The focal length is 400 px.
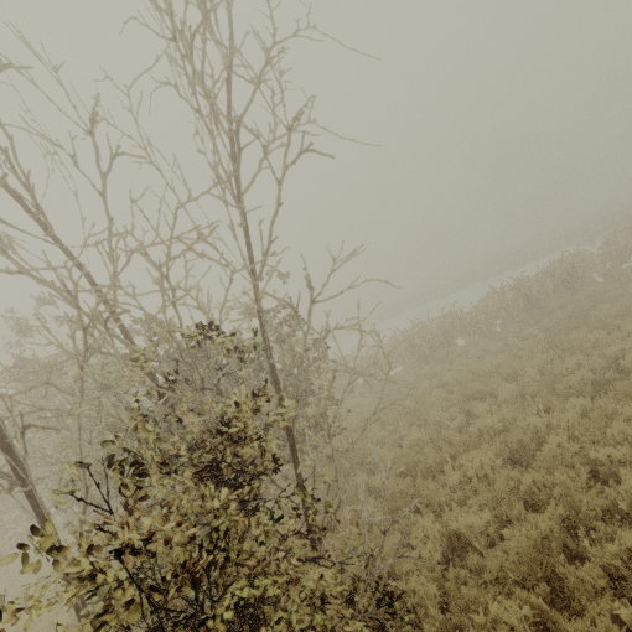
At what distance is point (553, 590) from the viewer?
4493 mm

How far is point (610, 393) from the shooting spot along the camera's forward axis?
7.38 meters

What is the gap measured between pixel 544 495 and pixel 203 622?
195 inches

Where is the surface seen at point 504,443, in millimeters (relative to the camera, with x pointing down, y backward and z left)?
(2579, -7781, -3818)

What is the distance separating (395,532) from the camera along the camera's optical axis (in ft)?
20.1

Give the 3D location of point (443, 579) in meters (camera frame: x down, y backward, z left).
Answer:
(3.53, -5.11, -1.70)

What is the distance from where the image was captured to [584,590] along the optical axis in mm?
4076

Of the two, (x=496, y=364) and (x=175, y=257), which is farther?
(x=496, y=364)

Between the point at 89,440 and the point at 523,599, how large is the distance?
5.36 meters

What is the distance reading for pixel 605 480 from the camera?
5.83 meters

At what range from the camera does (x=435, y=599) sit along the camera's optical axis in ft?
15.7

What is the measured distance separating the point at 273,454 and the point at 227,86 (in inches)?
175

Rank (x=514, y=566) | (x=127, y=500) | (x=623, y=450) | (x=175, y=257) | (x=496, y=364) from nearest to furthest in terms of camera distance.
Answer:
(x=127, y=500)
(x=175, y=257)
(x=514, y=566)
(x=623, y=450)
(x=496, y=364)

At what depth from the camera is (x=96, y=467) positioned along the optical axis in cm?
468

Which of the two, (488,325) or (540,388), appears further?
(488,325)

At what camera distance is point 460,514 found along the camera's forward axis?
5.98 metres

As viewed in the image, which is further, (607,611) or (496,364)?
(496,364)

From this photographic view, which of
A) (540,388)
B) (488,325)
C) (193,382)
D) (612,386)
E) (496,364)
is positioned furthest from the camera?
(488,325)

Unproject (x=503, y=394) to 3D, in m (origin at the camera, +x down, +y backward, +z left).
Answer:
(1.89, -9.20, -4.46)

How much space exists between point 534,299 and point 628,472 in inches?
488
